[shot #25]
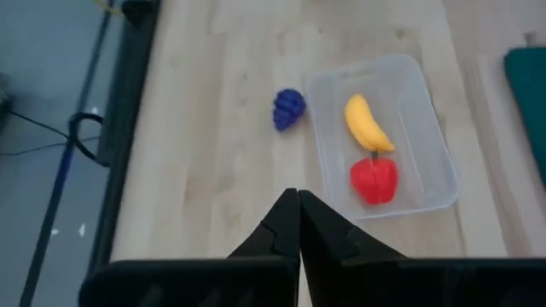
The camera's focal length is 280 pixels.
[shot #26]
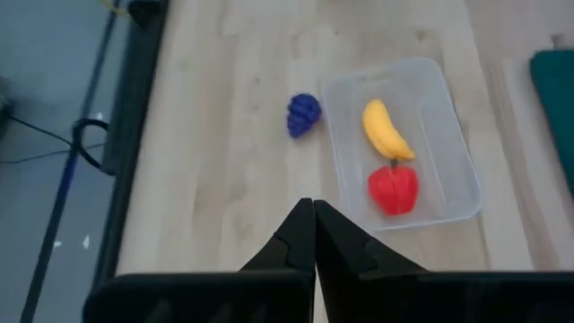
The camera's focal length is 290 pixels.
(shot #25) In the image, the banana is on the right.
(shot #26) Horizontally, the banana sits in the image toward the right.
